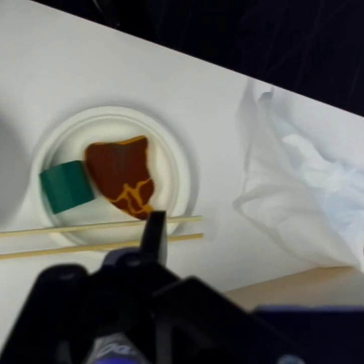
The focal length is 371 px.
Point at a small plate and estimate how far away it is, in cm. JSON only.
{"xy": [177, 177], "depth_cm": 35.7}
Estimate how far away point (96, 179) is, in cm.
35.4
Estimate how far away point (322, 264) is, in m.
0.362
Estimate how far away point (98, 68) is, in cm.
36.9
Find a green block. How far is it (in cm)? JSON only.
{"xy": [66, 187], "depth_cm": 33.9}
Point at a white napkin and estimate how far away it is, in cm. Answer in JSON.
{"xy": [294, 197], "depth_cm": 36.5}
